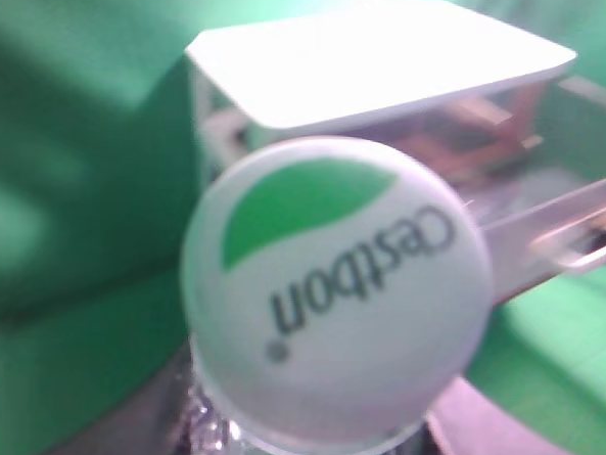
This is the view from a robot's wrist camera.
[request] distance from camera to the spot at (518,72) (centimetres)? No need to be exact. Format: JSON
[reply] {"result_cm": 48}
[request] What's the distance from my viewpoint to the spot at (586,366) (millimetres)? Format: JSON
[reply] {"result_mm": 564}
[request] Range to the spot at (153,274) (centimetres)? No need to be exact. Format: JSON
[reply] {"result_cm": 66}
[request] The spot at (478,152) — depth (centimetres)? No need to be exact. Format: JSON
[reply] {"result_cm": 53}
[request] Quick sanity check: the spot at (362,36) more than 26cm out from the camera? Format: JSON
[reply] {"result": true}
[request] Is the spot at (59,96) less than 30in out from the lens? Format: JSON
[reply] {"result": true}
